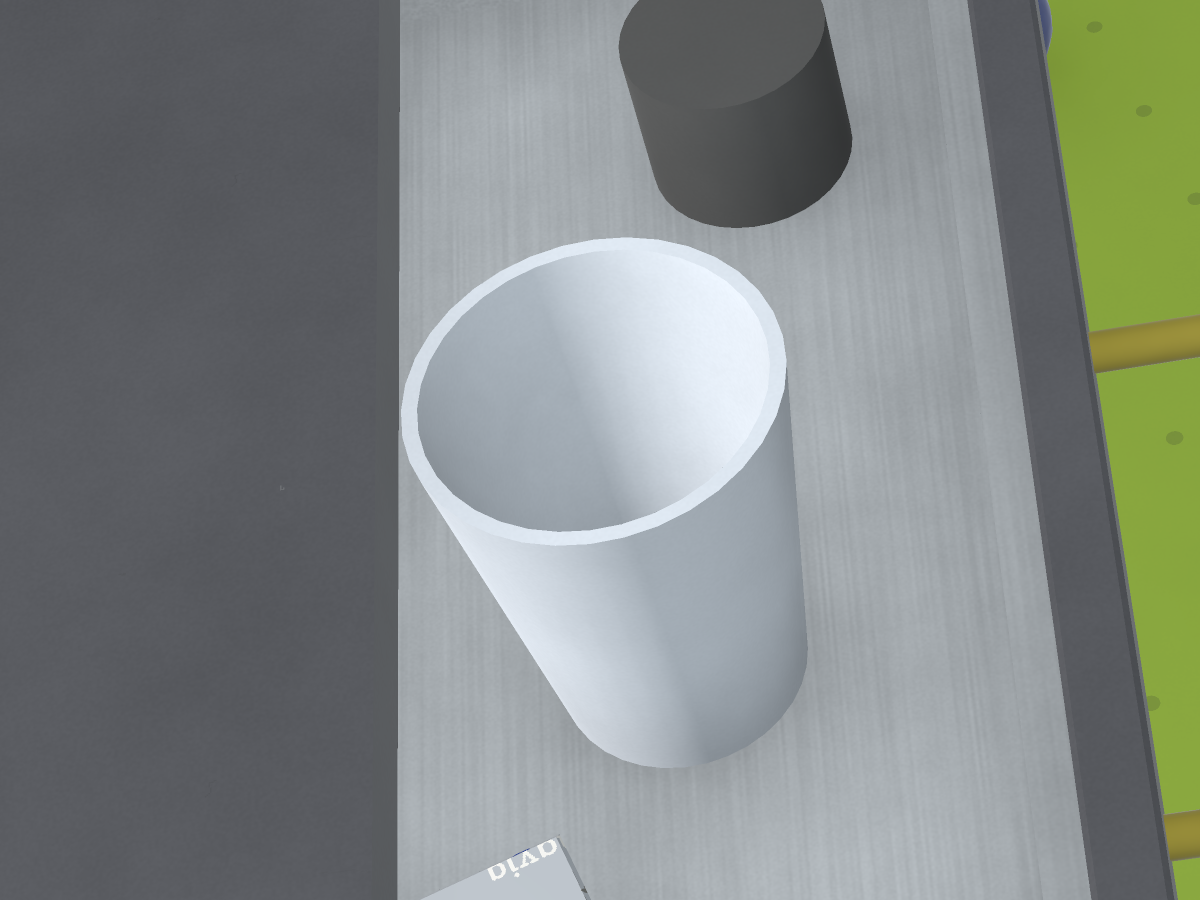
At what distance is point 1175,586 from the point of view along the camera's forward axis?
889 millimetres

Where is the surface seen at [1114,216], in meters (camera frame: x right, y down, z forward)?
(0.137, -0.062, 0.966)

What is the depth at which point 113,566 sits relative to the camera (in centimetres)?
59.0

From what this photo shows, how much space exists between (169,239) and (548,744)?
139mm

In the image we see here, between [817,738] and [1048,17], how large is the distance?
1.124 ft

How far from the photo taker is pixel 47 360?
24.47 inches

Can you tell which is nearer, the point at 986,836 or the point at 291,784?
the point at 291,784

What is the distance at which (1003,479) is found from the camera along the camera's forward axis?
2.008 ft

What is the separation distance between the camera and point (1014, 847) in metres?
0.68

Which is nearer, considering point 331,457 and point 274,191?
point 331,457

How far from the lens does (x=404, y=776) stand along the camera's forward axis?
0.71 meters

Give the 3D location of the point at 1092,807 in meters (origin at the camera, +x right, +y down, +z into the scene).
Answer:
(0.074, 0.054, 0.543)

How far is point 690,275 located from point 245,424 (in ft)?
0.34

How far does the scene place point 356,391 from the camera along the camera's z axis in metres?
0.60

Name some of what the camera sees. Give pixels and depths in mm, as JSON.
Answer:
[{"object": "cylinder", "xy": [737, 105], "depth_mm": 755}]

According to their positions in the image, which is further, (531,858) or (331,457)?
(531,858)

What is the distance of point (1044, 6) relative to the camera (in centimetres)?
98.2

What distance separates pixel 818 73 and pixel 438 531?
126 millimetres
